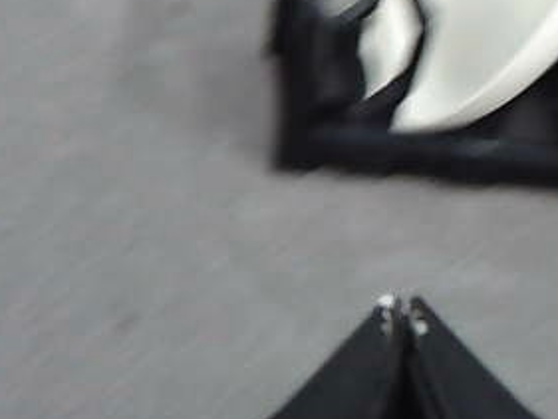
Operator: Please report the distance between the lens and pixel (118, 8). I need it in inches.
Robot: 19.3 in or so.
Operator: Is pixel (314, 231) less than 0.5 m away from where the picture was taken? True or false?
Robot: true
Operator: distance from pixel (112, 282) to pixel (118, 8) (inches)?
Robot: Estimated: 8.4 in.
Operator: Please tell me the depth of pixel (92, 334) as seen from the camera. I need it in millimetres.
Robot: The camera is 306 mm from pixel (92, 334).
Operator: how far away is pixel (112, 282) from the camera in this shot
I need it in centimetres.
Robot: 32.5 cm, roughly.
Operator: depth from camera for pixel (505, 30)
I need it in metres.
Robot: Roughly 0.384 m from the viewpoint.
